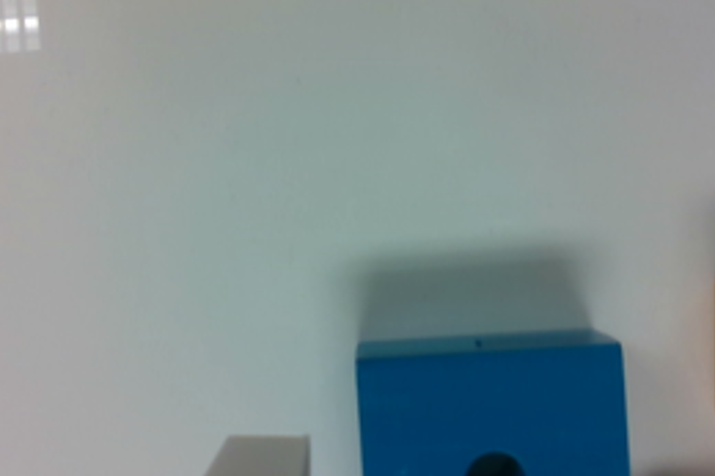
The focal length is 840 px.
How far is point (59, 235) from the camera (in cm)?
25.1
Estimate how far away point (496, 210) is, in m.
0.248
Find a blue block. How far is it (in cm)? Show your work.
Position in the image: (537, 397)
Endpoints: (364, 462), (625, 449)
Apparent span = √((625 - 364)² + (462 - 449)²) = 261 px
Real span ≈ 6.7 cm
Distance = focal length · real span / apparent span = 840 · 6.7 / 261 = 21.6 cm
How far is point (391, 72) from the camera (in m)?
0.247
